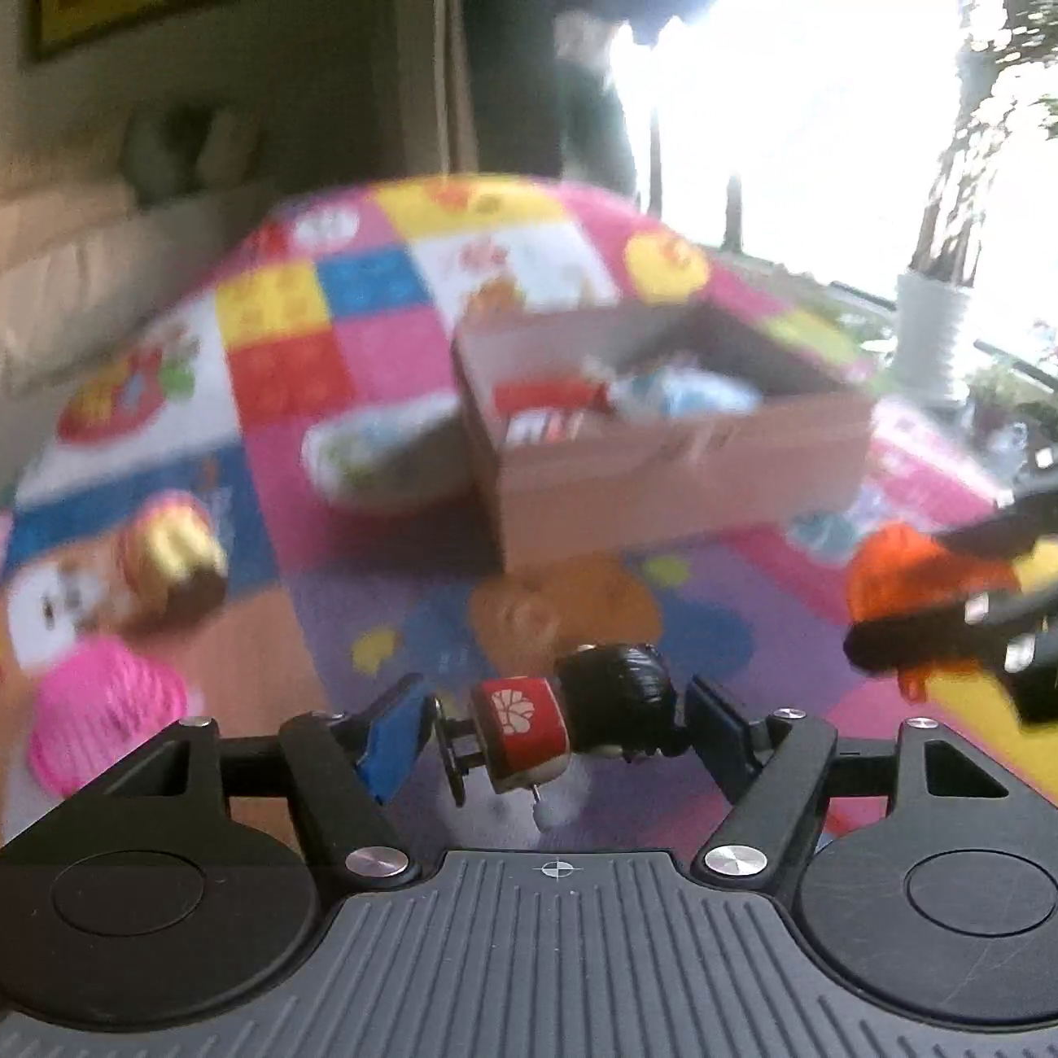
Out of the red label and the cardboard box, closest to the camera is the red label.
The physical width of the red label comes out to 1.7 cm.
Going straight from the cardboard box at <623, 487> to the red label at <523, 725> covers 15.3 cm.
